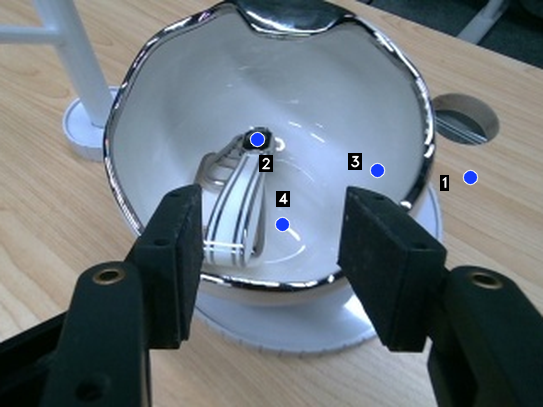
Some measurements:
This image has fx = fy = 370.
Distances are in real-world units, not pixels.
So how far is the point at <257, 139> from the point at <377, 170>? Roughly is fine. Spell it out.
seven centimetres
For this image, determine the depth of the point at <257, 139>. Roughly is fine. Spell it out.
twenty centimetres
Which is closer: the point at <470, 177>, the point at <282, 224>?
the point at <282, 224>
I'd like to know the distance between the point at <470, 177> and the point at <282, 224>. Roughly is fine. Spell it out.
fourteen centimetres
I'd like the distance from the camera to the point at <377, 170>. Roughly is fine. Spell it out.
eighteen centimetres
